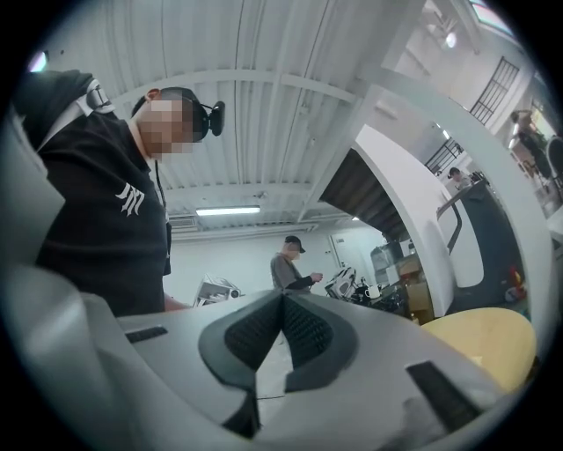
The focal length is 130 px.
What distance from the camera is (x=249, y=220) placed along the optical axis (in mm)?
3297

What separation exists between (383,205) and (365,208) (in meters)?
0.346

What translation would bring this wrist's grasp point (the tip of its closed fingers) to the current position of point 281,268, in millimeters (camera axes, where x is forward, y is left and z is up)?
(1008, 9, -321)

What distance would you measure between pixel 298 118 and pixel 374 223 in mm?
2511

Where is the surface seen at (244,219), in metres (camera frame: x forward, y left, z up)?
(3.211, 0.931, 0.117)

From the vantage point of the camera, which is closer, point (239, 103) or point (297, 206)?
point (239, 103)

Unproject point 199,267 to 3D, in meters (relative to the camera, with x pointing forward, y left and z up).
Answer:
(2.794, 1.982, -1.013)

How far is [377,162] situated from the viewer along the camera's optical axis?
4.122 ft

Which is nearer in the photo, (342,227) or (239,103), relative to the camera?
(239,103)

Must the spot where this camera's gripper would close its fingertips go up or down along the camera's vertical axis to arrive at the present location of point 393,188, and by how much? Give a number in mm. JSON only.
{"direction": "up", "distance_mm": 412}

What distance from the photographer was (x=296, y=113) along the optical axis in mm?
1290

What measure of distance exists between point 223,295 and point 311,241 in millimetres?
3496

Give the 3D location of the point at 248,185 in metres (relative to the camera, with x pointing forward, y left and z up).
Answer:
(2.170, 0.580, 0.660)

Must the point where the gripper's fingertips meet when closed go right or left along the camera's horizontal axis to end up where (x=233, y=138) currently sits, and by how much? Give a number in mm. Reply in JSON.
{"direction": "left", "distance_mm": 605}

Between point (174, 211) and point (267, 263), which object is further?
point (267, 263)

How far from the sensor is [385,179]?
1.139m

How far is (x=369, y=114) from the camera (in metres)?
1.119

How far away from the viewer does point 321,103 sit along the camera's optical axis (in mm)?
1205

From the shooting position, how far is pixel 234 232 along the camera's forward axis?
3095 millimetres

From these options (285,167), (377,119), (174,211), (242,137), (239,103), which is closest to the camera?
(239,103)

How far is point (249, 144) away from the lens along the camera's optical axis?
156.0 centimetres

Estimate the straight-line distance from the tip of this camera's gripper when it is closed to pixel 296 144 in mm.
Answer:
1957

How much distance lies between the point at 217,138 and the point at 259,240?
2483 millimetres

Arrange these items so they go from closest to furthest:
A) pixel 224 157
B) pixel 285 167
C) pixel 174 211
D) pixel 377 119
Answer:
pixel 224 157
pixel 285 167
pixel 174 211
pixel 377 119

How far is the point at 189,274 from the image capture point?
104.96 inches

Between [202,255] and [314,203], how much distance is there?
2.860m

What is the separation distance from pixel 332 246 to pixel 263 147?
10.077 feet
